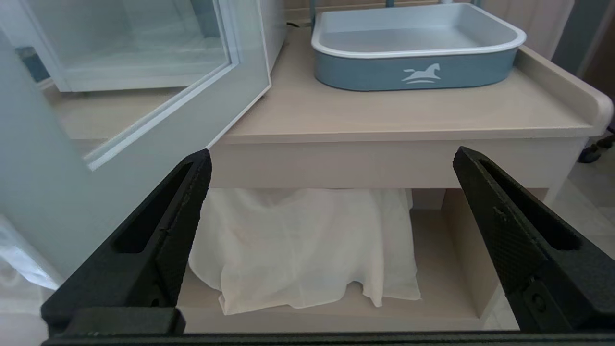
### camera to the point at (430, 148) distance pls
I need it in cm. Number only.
41.8

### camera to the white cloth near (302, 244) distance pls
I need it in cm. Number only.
67.3

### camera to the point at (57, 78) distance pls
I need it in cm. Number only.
54.1

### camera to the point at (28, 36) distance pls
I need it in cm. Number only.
49.9

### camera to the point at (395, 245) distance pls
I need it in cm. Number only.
70.3

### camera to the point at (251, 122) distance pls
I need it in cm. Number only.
44.9

